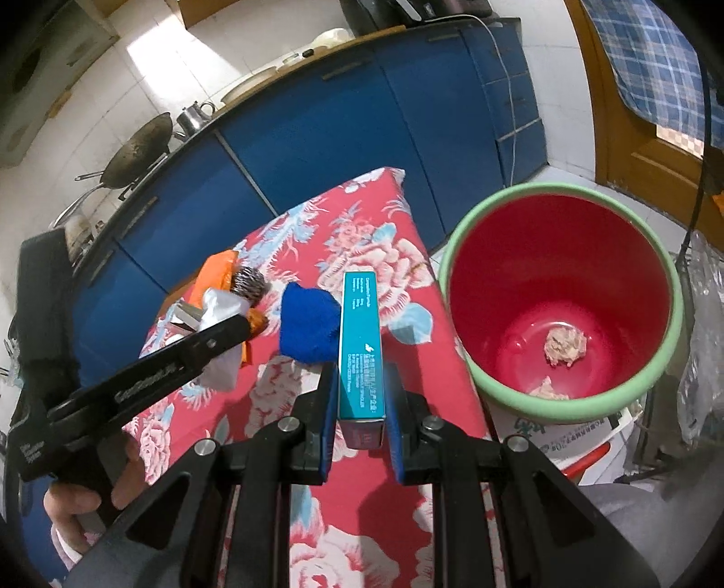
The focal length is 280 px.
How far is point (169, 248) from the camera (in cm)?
59.5
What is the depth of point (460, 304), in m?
0.29
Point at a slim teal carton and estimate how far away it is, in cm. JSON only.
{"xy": [360, 415], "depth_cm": 9.8}
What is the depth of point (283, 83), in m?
0.51
